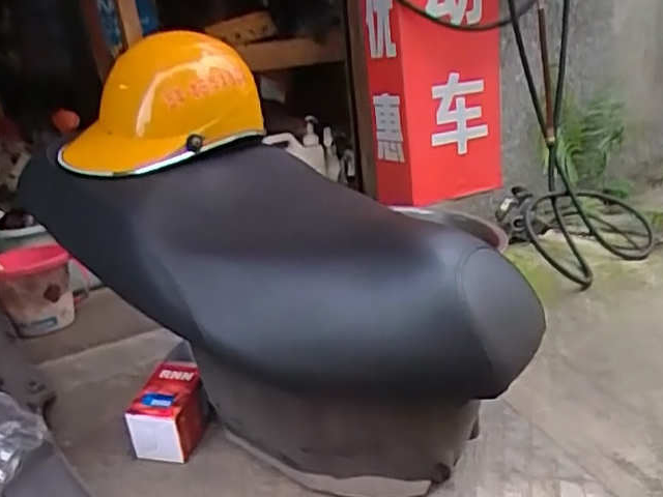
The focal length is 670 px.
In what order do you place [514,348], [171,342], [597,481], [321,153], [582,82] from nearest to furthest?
[514,348], [597,481], [171,342], [321,153], [582,82]

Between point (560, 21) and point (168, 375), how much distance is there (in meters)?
1.258

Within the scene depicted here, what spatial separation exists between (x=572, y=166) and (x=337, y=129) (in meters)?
0.648

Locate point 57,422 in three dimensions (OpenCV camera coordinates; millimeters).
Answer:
(-385, 246, 964)

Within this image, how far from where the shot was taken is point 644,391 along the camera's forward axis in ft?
3.310

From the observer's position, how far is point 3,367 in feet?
3.529

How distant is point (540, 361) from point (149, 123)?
701 mm

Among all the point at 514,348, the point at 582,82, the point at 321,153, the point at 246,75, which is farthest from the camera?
the point at 582,82

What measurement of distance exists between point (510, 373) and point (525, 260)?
836mm

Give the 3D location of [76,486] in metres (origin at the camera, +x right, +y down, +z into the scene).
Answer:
(-0.293, 0.273, 0.785)

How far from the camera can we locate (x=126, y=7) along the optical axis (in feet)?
4.682

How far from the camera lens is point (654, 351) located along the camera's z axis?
3.618ft

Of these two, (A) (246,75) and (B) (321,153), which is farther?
(B) (321,153)

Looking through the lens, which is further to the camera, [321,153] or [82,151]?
[321,153]

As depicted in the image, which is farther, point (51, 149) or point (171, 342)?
point (171, 342)

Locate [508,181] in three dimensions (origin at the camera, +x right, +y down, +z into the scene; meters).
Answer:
(0.436, -0.165, 1.633)

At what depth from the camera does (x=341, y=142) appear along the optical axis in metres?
1.703

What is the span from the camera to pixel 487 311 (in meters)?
0.690

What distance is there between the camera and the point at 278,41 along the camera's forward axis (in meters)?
1.489

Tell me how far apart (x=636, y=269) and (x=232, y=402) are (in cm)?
99.4

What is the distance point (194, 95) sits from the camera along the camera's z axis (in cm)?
89.6

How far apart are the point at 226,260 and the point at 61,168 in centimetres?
26.7

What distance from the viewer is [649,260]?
1.443 meters
